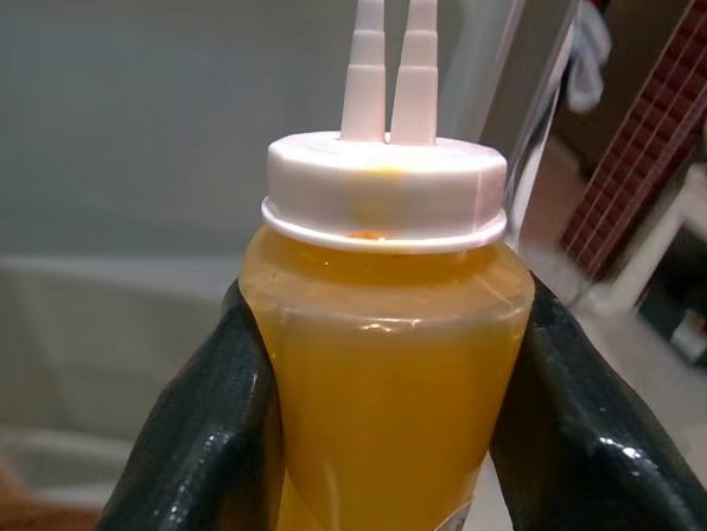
Query: Tell me the distance from the viewpoint to the spot at pixel (503,260). A rough figure will do.
Result: around 7 cm
Query: Work out how far the spot at pixel (558,368) is from the camera's viewpoint. A rough figure will do.
Result: around 6 cm
Query: Estimate the distance from the camera to the spot at pixel (344,317). A rough figure will do.
Result: around 6 cm
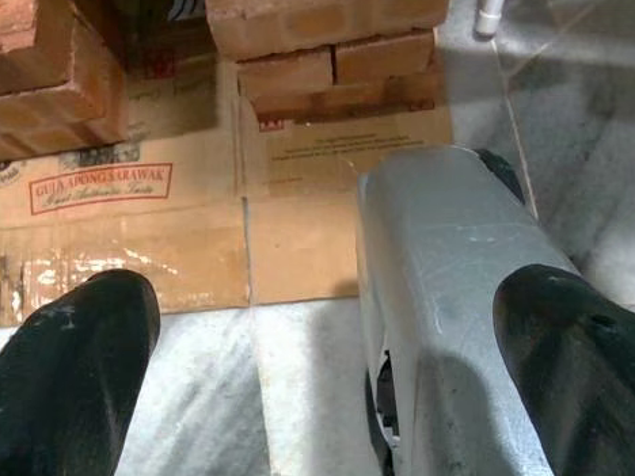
Query: Tell me the distance from the viewpoint to the spot at pixel (320,301). A rough figure will do.
Result: around 60 cm
Query: Work out how far the spot at pixel (246,202) is from the camera's viewpoint. A rough figure will do.
Result: around 64 cm
Query: Estimate the distance from the camera to the spot at pixel (437,422). A rough figure will do.
Result: around 14 cm
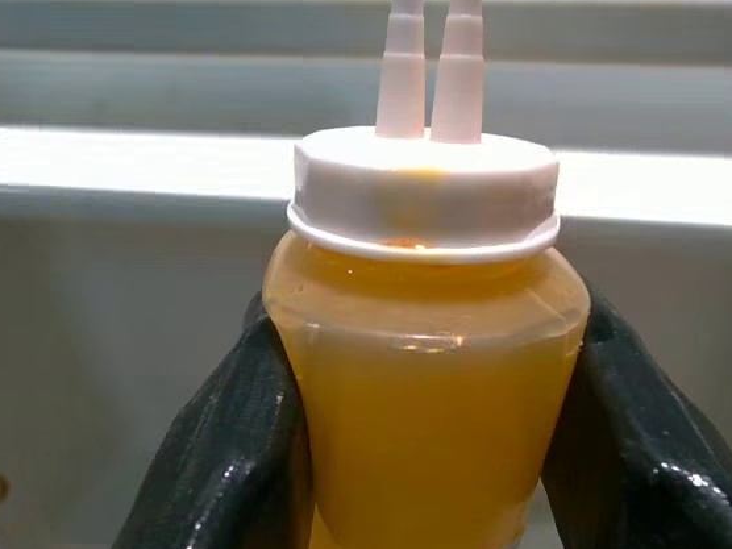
Query: Tell me the distance from the viewpoint to the spot at pixel (256,321). A rough figure will do.
Result: around 7 cm
Query: Work out how far the spot at pixel (394,298) is from the camera's viewpoint. A rough figure will do.
Result: around 6 cm
Query: Estimate the distance from the camera to the spot at pixel (415,9). A rough figure will do.
Result: around 6 cm
